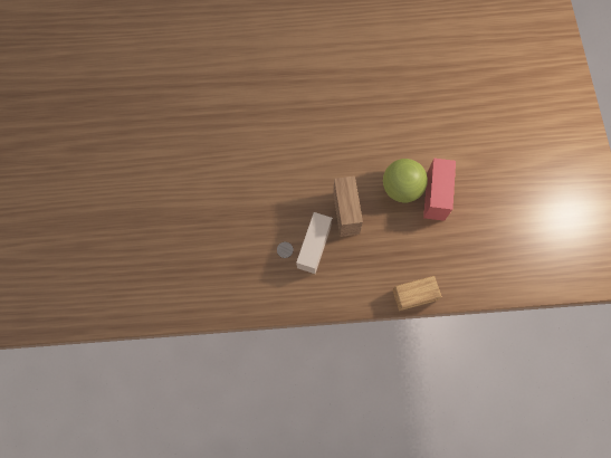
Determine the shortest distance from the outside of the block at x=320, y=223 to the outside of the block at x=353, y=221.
1.0 centimeters
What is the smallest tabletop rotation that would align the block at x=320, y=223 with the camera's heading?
23°
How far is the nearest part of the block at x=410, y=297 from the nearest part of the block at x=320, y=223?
11.6 centimeters
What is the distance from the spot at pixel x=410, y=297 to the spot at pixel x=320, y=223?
16.8 centimeters
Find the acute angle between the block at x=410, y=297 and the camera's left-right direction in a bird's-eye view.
15°
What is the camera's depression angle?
73°
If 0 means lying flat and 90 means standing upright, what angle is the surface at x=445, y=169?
0°
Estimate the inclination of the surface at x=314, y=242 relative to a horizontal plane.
0°
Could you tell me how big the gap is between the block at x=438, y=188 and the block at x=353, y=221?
10.1 centimeters
